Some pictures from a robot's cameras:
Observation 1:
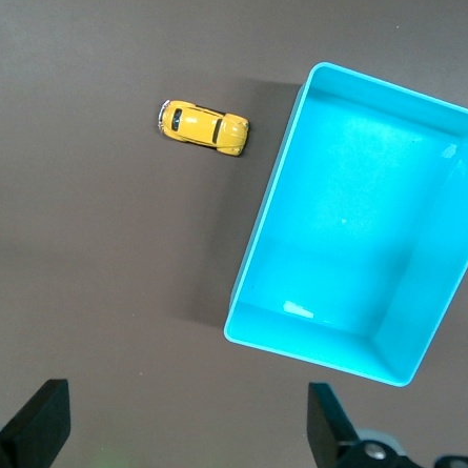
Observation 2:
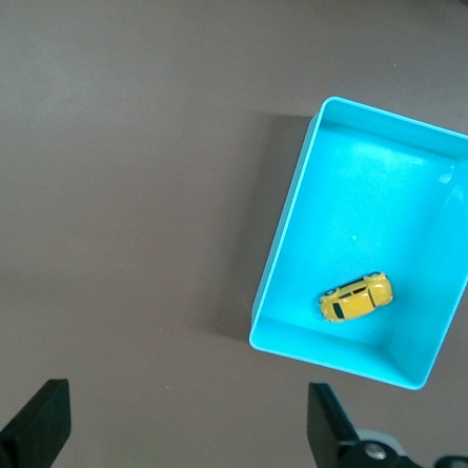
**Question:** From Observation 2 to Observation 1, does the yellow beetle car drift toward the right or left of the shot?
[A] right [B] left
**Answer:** B

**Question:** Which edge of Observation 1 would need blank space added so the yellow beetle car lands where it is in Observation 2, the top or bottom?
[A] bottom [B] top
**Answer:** B

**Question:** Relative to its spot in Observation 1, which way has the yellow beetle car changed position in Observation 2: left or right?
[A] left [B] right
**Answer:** B

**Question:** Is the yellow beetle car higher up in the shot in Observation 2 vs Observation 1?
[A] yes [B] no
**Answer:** B

